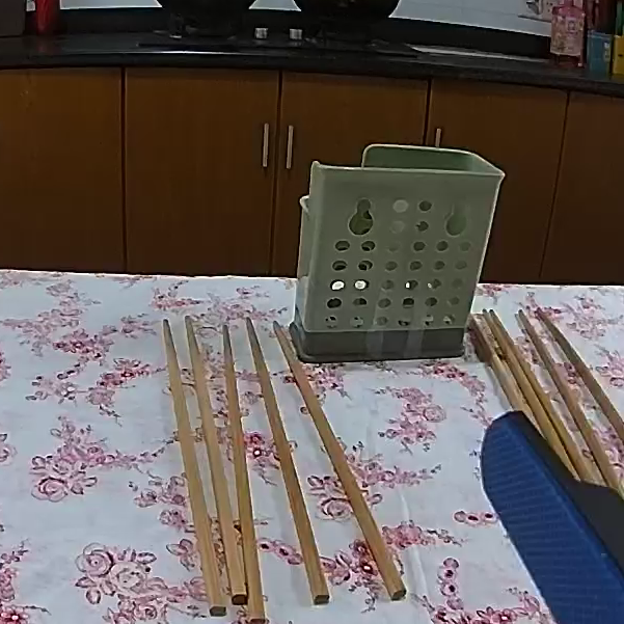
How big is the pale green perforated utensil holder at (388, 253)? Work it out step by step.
True span ≈ 15.9 cm
Opposite edges: (386, 360), (406, 144)
Span in the image = √((406 − 386)² + (360 − 144)²) = 217 px
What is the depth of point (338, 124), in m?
1.561
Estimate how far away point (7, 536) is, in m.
0.277
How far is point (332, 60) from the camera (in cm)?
150.7
